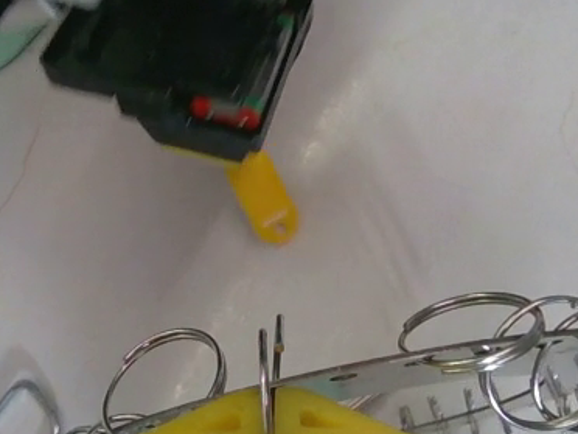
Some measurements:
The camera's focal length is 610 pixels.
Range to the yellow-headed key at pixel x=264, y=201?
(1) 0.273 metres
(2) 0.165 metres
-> (1) 0.273 metres
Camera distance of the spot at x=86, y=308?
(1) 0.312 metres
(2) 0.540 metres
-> (1) 0.312 metres
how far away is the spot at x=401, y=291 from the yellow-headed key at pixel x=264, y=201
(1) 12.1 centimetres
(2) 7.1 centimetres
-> (2) 7.1 centimetres
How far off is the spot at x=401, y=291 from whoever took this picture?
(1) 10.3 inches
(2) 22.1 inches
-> (1) 10.3 inches
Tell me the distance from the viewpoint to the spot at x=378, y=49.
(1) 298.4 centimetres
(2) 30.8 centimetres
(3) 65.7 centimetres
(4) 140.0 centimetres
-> (2) 30.8 centimetres
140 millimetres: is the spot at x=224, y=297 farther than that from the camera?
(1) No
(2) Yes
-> (2) Yes
